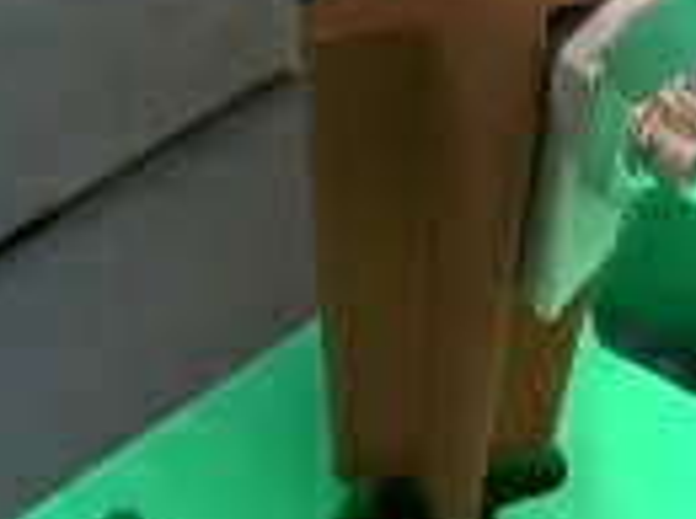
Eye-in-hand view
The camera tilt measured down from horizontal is 49°.
